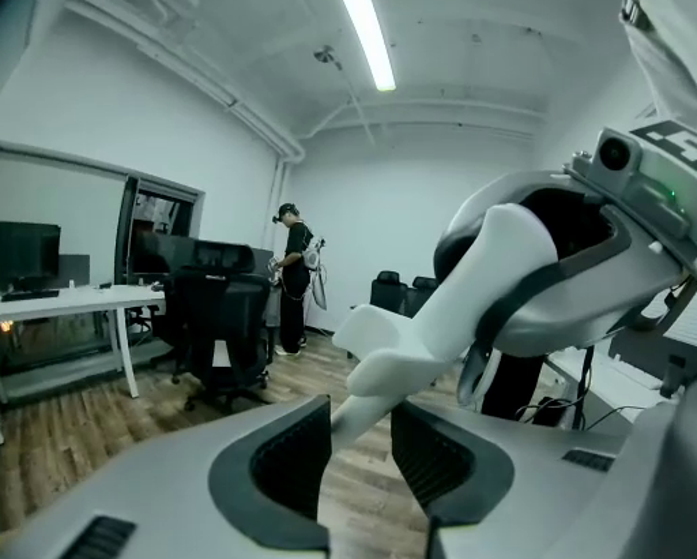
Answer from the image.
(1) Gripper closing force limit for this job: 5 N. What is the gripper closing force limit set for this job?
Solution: The gripper closing force limit is 5 N.
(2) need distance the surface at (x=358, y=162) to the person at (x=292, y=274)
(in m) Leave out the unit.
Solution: 2.09
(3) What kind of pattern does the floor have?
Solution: Wood-grain planks
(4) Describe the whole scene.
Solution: The view shows an office-like room with white walls, desks, monitors and black chairs. Someone in dark clothes with gear on their head and back stands towards the rear. Grey and white robotic equipment with dark pads fills much of the foreground.
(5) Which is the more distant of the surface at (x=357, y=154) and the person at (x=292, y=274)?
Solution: surface at (x=357, y=154)
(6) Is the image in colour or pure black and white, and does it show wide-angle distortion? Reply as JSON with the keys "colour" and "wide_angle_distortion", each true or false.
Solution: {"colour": true, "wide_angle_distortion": true}
